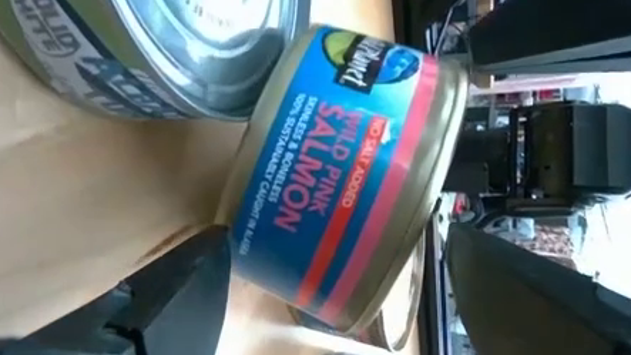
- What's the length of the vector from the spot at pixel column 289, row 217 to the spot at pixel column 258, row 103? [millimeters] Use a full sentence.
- The direct distance between the spot at pixel column 289, row 217 and the spot at pixel column 258, row 103 works out to 28 millimeters.
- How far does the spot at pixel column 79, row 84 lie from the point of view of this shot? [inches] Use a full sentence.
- The spot at pixel column 79, row 84 is at a depth of 3.6 inches.
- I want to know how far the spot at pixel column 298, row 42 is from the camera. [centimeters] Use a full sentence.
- The spot at pixel column 298, row 42 lies at roughly 11.4 centimeters from the camera.
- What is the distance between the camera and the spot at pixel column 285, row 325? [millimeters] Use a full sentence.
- The spot at pixel column 285, row 325 is at a depth of 202 millimeters.
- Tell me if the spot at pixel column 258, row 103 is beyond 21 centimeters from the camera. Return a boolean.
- false
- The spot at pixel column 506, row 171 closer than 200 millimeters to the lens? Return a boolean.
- false
